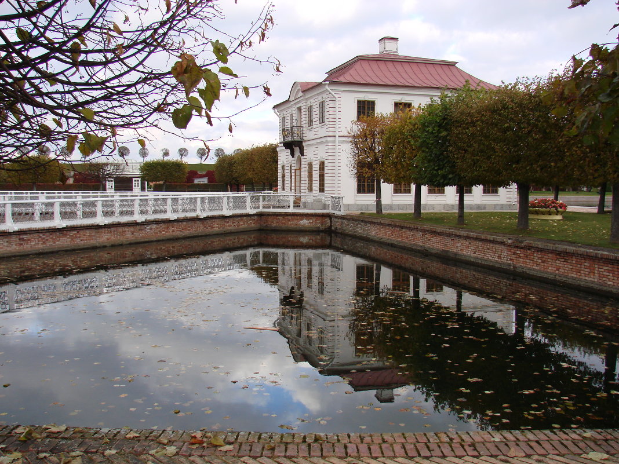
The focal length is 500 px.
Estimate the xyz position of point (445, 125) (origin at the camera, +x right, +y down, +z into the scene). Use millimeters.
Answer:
(5843, -4584, 21547)

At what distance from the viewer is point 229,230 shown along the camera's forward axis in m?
28.1

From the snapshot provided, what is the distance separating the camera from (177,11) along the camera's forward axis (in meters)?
3.88

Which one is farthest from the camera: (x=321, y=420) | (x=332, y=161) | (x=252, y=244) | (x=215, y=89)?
(x=332, y=161)

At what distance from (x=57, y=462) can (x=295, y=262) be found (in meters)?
13.9

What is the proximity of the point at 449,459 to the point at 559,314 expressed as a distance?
23.0 ft

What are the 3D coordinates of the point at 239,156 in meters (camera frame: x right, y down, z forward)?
(-8.10, -8.67, 57.66)

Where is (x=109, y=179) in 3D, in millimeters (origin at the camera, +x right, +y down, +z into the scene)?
(-15772, -4120, 39594)

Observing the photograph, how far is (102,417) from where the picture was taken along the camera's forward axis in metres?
5.36

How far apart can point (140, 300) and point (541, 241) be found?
10.5 m

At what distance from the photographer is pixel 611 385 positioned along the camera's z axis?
634 centimetres

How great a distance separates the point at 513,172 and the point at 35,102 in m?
16.3

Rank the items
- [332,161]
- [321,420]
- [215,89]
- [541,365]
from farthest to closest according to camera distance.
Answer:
[332,161], [541,365], [321,420], [215,89]

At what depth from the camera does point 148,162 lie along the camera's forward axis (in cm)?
6450

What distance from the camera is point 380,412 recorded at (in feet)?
18.2

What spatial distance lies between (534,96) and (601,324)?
9.43 m

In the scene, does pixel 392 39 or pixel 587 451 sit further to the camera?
pixel 392 39

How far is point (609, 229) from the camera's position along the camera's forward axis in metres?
18.1

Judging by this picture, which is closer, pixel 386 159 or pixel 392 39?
pixel 386 159

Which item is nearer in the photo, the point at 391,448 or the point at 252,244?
the point at 391,448

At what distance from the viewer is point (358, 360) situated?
23.9 feet

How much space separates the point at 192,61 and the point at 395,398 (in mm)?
4528

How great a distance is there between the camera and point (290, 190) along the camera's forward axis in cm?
4025
